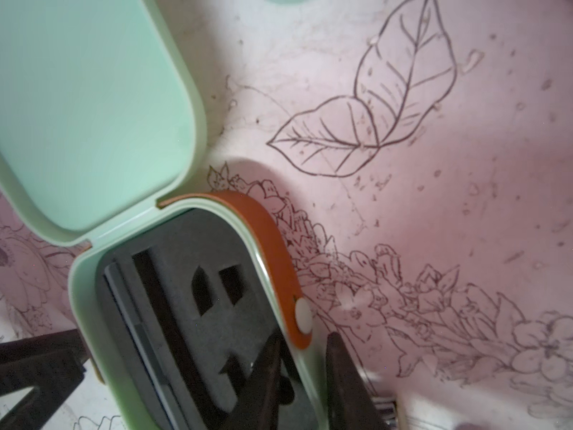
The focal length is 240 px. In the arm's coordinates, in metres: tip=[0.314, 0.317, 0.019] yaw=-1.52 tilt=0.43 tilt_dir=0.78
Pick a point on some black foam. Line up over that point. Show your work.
Black foam: pixel (186, 308)
Spot straight below the gripper: (305, 347)
Offset right in the picture ≈ -0.051 m
Offset up in the picture ≈ 0.011 m
Picture right, in the arm's axes = (cos(yaw), sin(yaw)) = (cos(-1.52), sin(-1.52)) = (0.051, -0.999)
Picture up, in the arm's axes = (-sin(yaw), cos(yaw)) = (0.999, 0.051)
Move = offset right × picture right + offset up × picture up = -0.051 × (0.051, -0.999) + 0.011 × (0.999, 0.051) = (0.008, 0.052) m
New position = tip + move = (0.314, 0.317) + (0.008, 0.052) = (0.322, 0.369) m
Distance to move = √(0.008² + 0.052²) = 0.053 m
Lined up before the move (within 0.02 m)? 0.053 ≥ 0.02, so no
